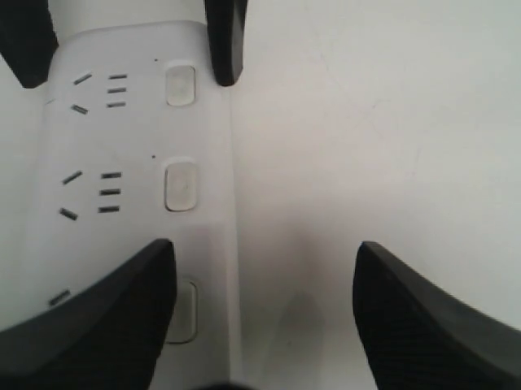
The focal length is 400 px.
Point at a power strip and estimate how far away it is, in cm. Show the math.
Pixel: (134, 166)
Endpoints: (31, 210), (234, 203)
Size in pixels = sqrt((234 - 31)**2 + (210 - 203)**2) = 203 px
Actual size ~ 7.2 cm
Depth = focal length * actual size / size in pixels = 400 * 7.2 / 203 = 14.2 cm
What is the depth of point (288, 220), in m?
0.16
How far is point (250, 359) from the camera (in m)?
0.15
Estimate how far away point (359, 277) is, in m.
0.11
